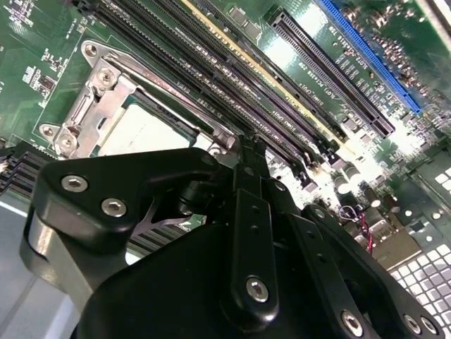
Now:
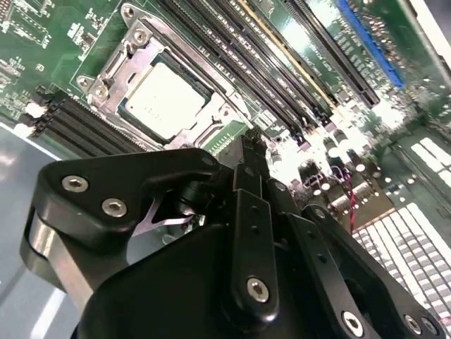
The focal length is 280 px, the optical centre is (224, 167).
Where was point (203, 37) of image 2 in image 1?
[180, 72]
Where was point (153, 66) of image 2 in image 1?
[125, 108]
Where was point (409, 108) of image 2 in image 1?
[428, 133]
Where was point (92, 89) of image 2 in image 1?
[58, 138]
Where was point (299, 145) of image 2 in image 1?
[304, 185]
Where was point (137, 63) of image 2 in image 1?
[107, 106]
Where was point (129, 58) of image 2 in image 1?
[97, 101]
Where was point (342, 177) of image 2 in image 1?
[355, 216]
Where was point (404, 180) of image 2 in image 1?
[429, 214]
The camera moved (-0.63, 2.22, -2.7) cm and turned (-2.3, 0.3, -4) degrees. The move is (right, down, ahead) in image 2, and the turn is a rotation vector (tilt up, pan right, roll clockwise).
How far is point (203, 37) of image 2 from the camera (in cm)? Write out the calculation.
Match in image 1: (180, 72)
Lens distortion: small
Without the rotation = (180, 72) rotated by (2.3, -0.3, 4) degrees = (185, 56)
Shift in y = 56 − 37 = 19 px
Pixels from centre = 56 − 167 = -111 px
Depth = (focal length × move down − pixels from centre × move ahead) ÷ shift = (280 × 2.22 − (-111) × (-2.7)) ÷ 19 = (621.6 − 299.7) ÷ 19 = 321.9 ÷ 19 = 16.9 cm
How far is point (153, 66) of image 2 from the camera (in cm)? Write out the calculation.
Match in image 1: (125, 108)
Lens distortion: small
Without the rotation = (125, 108) rotated by (2.3, -0.3, 4) degrees = (127, 89)
Shift in x = 127 − 153 = -26 px
Pixels from centre = 127 − 224 = -97 px
Depth = (focal length × move right − pixels from centre × move ahead) ÷ shift = (280 × (-0.63) − (-97) × (-2.7)) ÷ (-26) = (-176.4 − 261.9) ÷ (-26) = -438.3 ÷ (-26) = 16.9 cm
